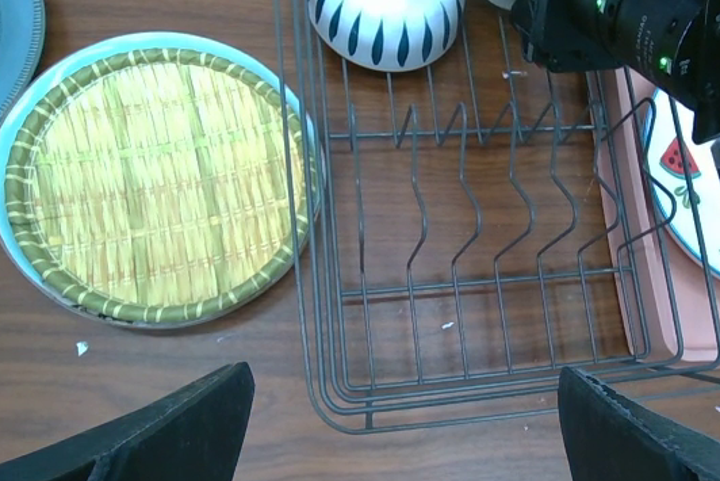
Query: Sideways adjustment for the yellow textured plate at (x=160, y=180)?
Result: 0.165 m left.
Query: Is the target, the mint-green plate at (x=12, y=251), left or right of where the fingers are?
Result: Left.
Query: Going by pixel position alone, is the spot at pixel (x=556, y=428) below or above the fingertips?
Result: Below.
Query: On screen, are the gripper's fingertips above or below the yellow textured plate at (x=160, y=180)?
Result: Below.
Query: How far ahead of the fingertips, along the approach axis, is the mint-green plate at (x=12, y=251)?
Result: 0.142 m.
